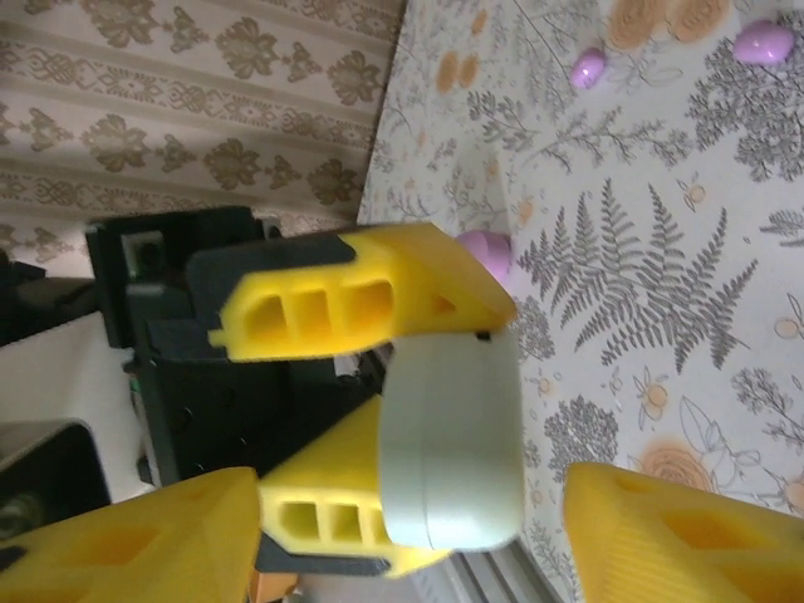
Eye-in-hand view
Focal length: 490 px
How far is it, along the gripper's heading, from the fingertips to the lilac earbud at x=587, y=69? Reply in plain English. The lilac earbud at x=587, y=69 is 24.6 cm ahead.
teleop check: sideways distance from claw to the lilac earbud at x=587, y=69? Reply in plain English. It's 10.7 cm right.
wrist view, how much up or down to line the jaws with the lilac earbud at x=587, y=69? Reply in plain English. About 7.4 cm up.
